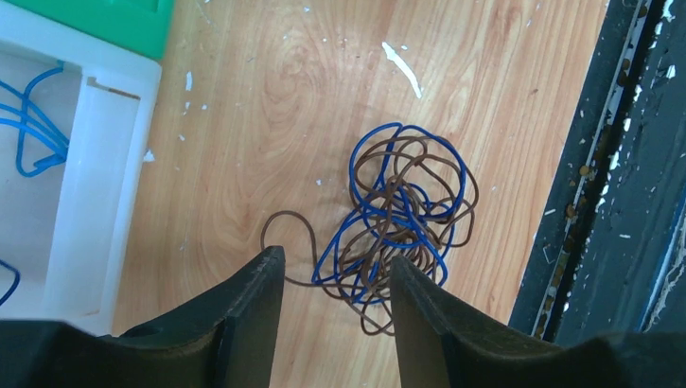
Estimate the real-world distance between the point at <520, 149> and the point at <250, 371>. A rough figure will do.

I get 0.20 m.

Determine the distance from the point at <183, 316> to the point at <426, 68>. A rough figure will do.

Somewhere around 0.18 m.

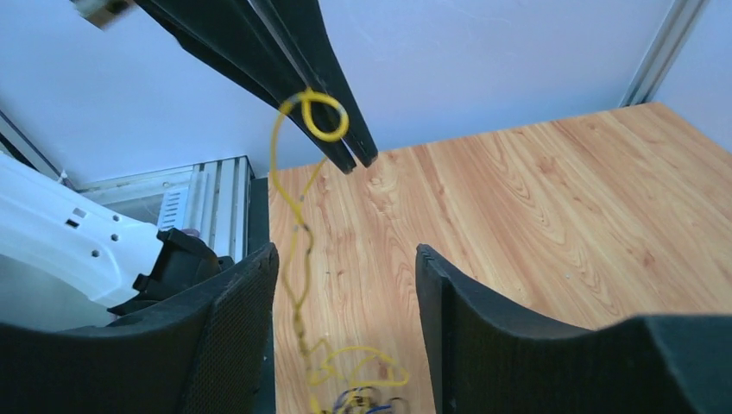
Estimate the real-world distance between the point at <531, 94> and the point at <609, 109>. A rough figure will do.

I get 0.19 m.

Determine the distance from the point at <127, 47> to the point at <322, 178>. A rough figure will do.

Somewhere around 0.31 m.

